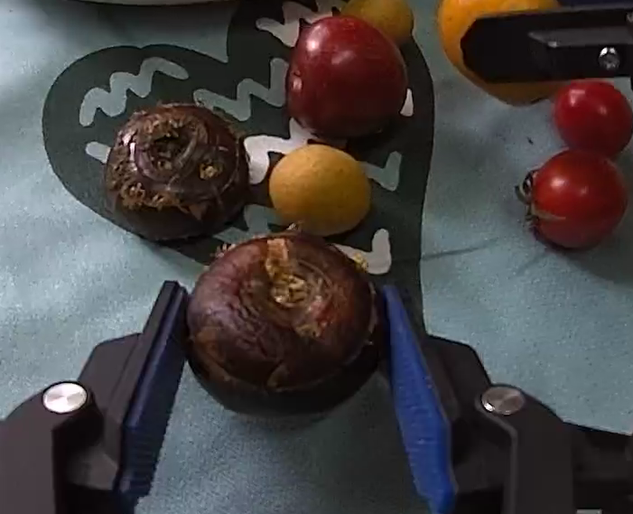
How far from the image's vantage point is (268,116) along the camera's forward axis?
0.601 ft

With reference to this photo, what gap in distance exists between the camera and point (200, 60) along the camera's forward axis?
0.189 meters

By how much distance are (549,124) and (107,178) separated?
155mm

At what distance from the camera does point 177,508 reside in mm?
119

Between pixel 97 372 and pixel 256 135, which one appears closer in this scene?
pixel 97 372

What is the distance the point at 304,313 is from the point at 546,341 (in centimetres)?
7.8

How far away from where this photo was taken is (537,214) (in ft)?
0.509

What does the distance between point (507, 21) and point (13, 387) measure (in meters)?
0.157

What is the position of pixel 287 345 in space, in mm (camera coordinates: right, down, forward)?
(-5, 17, 106)

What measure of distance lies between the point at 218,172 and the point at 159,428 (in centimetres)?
8.0

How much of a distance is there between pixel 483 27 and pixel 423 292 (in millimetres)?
73

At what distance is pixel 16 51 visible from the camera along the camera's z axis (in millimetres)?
183

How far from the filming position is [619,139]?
0.554 ft

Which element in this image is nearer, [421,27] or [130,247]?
[130,247]

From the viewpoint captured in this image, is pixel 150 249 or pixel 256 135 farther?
pixel 256 135

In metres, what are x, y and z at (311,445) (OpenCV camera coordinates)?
(-0.001, 0.046, 0.130)

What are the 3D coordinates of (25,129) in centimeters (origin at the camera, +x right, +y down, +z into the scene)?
(-10.0, -4.1, 16.9)

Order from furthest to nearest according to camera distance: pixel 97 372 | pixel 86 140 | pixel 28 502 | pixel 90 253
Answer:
pixel 86 140 → pixel 90 253 → pixel 97 372 → pixel 28 502

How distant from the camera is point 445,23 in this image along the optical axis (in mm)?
141

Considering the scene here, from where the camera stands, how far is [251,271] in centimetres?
11.5

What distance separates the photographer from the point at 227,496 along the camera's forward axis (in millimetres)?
122

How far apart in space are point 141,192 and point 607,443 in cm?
12.3

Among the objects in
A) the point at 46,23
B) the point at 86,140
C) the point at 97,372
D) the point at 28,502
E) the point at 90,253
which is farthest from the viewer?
the point at 46,23
